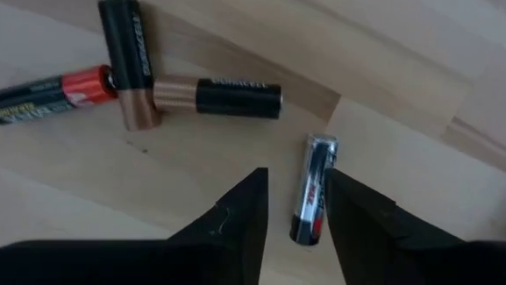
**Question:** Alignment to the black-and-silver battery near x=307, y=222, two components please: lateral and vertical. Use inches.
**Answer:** 0 in to the right, 1 in down

